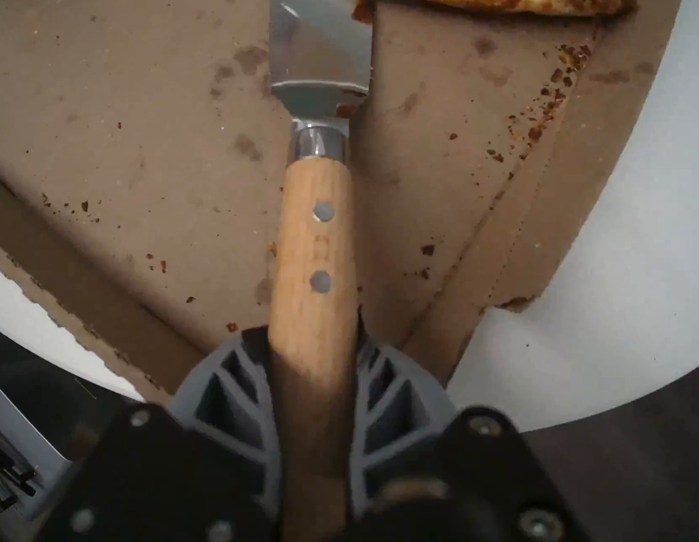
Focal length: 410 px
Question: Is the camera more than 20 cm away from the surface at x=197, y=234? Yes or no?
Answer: No.

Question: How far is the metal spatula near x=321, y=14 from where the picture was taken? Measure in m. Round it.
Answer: 0.16

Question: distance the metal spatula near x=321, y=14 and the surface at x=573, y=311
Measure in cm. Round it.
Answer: 16

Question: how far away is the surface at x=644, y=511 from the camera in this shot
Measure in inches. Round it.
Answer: 37

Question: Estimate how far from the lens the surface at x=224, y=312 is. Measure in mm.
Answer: 163

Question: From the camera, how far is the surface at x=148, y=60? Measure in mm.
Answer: 169

